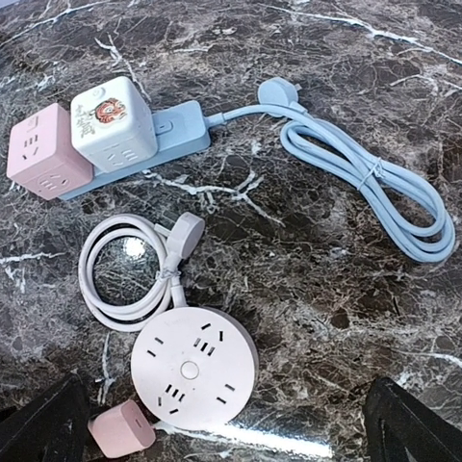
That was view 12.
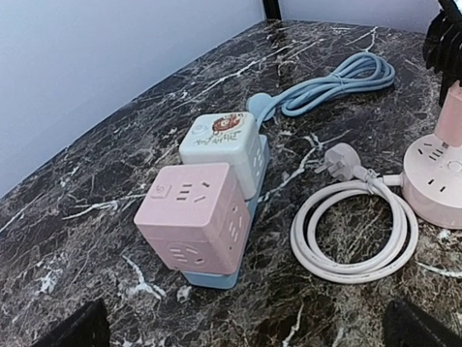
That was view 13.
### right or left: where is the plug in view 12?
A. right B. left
B

